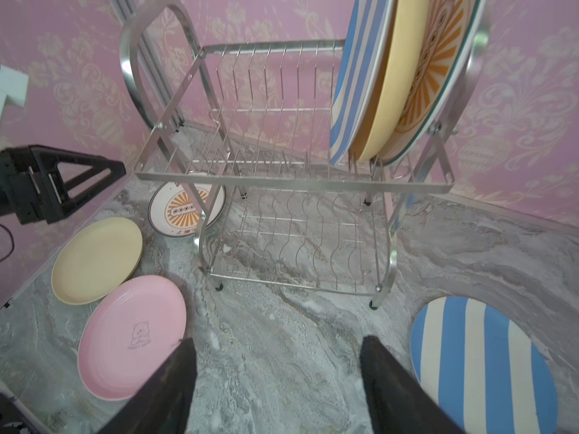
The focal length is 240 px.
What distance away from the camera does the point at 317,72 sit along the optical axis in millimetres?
538

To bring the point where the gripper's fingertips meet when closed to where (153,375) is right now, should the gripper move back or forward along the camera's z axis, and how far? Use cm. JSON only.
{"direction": "back", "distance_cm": 2.2}

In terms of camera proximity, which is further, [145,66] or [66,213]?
[145,66]

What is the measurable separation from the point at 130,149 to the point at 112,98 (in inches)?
5.67

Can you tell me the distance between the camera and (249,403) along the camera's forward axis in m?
0.402

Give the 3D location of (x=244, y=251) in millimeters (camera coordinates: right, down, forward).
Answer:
(-103, 73, 550)

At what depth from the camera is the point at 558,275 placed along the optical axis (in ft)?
1.640

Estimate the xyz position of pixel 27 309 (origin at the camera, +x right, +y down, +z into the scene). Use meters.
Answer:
(-0.566, 0.185, 0.495)

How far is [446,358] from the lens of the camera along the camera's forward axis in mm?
427

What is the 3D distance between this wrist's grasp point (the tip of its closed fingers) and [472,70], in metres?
0.228

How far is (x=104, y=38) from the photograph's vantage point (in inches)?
22.76

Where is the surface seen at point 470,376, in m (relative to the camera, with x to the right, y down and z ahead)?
(0.290, 0.240, 0.414)

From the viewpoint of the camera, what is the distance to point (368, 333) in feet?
1.492

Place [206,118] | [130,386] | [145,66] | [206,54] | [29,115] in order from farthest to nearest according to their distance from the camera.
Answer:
[206,118]
[145,66]
[29,115]
[130,386]
[206,54]

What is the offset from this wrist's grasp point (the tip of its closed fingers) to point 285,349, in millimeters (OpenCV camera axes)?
(-4, 174, 347)

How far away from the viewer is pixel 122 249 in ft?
1.832

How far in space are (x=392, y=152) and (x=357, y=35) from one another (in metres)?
0.137

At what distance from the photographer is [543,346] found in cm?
43.7

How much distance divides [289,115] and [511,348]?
631mm

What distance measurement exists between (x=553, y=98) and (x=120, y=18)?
3.056ft

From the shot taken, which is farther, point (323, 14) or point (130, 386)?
point (323, 14)

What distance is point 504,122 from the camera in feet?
1.538

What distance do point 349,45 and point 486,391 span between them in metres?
0.520

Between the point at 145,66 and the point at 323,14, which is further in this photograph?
the point at 145,66

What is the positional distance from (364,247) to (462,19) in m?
0.408

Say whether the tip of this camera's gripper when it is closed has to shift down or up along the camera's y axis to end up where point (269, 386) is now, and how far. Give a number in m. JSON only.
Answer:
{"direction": "down", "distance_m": 0.218}

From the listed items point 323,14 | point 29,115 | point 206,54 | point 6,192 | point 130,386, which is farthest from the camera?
point 29,115
